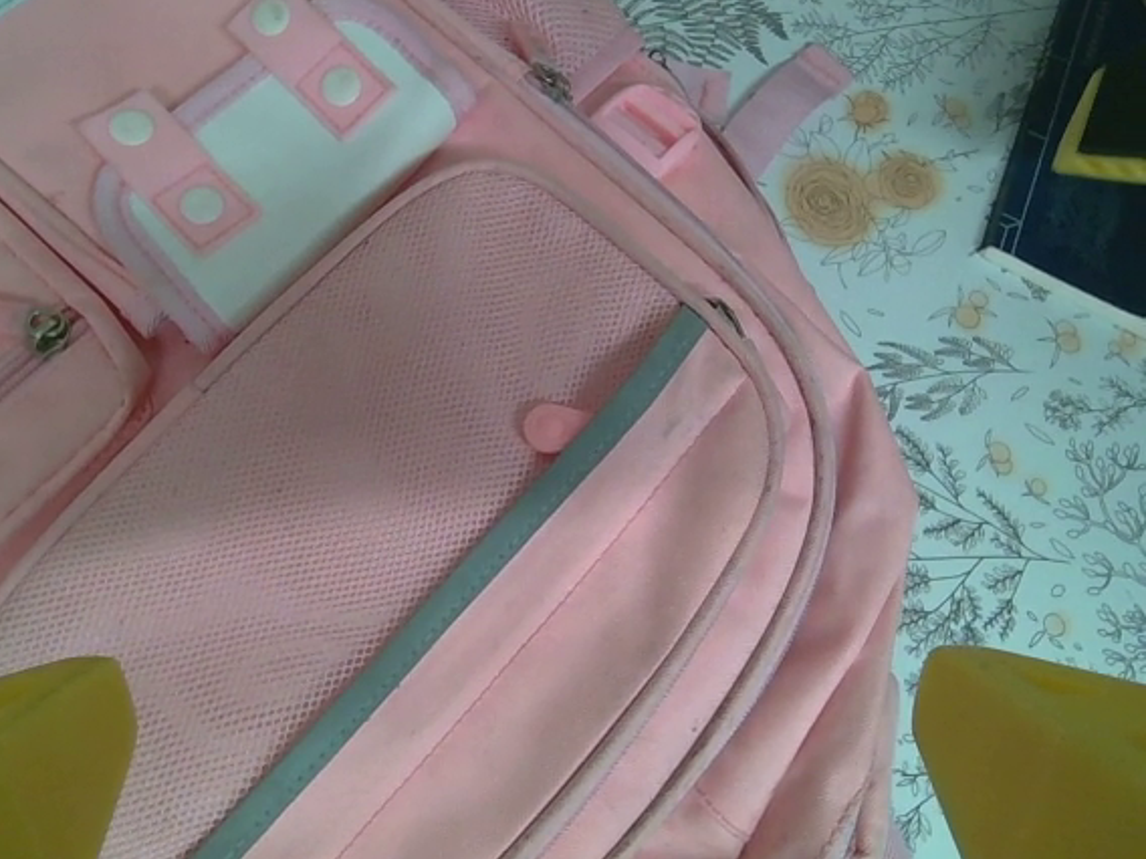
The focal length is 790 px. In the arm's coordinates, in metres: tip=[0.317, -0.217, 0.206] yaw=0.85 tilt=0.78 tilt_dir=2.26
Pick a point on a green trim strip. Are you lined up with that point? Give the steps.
Green trim strip: pixel (507, 539)
Where the gripper would land, going straight down: (451, 671)
Offset right in the image ≈ 0.014 m
Offset up in the image ≈ 0.034 m
Image right, in the arm's axes = (cos(yaw), sin(yaw)) = (cos(0.85), sin(0.85)) = (0.660, 0.751)
Image up, in the arm's axes = (-sin(yaw), cos(yaw)) = (-0.751, 0.660)
Move = offset right * image right + offset up * image up = 0.014 * (0.660, 0.751) + 0.034 * (-0.751, 0.660) = (-0.016, 0.033) m
New position = tip + move = (0.317, -0.217) + (-0.016, 0.033) = (0.301, -0.184) m
Length of the move = sqrt((-0.016)^2 + 0.033^2) = 0.037 m
Lined up (within 0.02 m)? 0.037 >= 0.02, so no
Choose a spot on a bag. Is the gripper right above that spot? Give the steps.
Bag: pixel (350, 357)
Where the gripper would land, going straight down: (451, 671)
Offset right in the image ≈ -0.029 m
Offset up in the image ≈ 0.085 m
Image right, in the arm's axes = (cos(yaw), sin(yaw)) = (cos(0.85), sin(0.85)) = (0.660, 0.751)
Image up, in the arm's axes = (-sin(yaw), cos(yaw)) = (-0.751, 0.660)
Move = offset right * image right + offset up * image up = -0.029 * (0.660, 0.751) + 0.085 * (-0.751, 0.660) = (-0.083, 0.034) m
New position = tip + move = (0.317, -0.217) + (-0.083, 0.034) = (0.234, -0.183) m
Length of the move = sqrt((-0.083)^2 + 0.034^2) = 0.090 m
Lined up (within 0.02 m)? 0.090 >= 0.02, so no
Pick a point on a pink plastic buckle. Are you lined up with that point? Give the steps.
Pink plastic buckle: pixel (642, 117)
Where the gripper would land, going straight down: (451, 671)
Offset right in the image ≈ 0.063 m
Offset up in the image ≈ 0.178 m
Image right, in the arm's axes = (cos(yaw), sin(yaw)) = (cos(0.85), sin(0.85)) = (0.660, 0.751)
Image up, in the arm's axes = (-sin(yaw), cos(yaw)) = (-0.751, 0.660)
Move = offset right * image right + offset up * image up = 0.063 * (0.660, 0.751) + 0.178 * (-0.751, 0.660) = (-0.092, 0.165) m
New position = tip + move = (0.317, -0.217) + (-0.092, 0.165) = (0.225, -0.052) m
Length of the move = sqrt((-0.092)^2 + 0.165^2) = 0.189 m
Lined up (within 0.02 m)? 0.189 >= 0.02, so no
